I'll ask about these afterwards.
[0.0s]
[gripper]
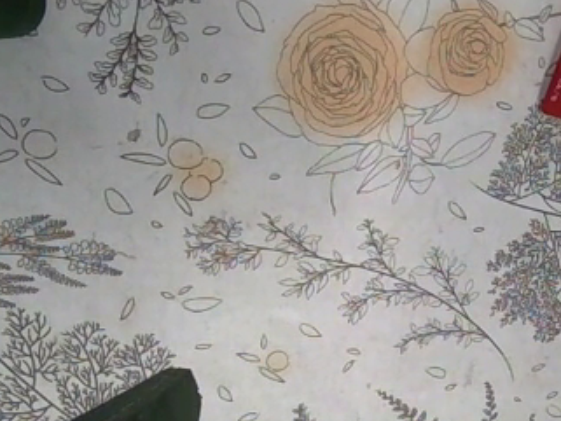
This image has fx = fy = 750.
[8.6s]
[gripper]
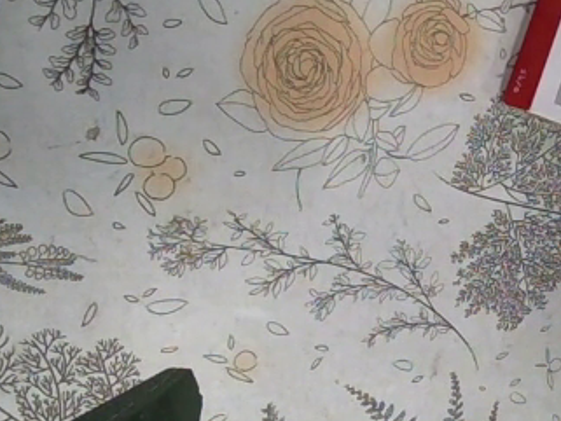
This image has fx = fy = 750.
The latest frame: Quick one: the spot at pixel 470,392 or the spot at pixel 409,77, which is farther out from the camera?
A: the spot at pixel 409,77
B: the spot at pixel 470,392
B
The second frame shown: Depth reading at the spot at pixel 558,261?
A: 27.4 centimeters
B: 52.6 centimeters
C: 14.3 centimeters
A
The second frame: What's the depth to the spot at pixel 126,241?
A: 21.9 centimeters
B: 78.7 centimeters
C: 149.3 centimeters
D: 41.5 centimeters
A
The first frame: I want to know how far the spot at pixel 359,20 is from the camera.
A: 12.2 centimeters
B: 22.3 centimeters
B
